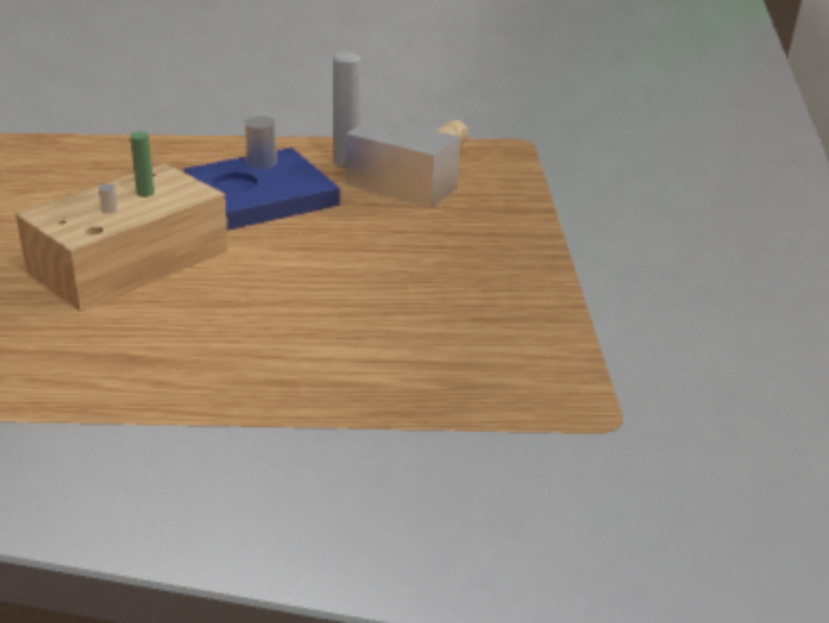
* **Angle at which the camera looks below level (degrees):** 32
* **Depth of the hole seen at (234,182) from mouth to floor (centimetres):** 0.5
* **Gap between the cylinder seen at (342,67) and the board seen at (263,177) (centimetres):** 2.7
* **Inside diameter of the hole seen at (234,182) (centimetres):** 3.3
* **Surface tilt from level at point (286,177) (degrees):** 0
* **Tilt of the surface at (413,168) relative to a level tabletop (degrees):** 90
